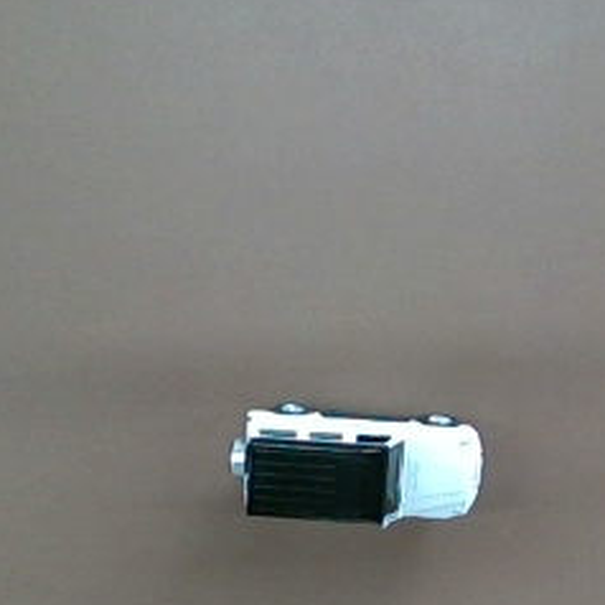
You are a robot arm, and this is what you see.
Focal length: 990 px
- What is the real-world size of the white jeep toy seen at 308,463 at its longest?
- I'd say 130 millimetres.
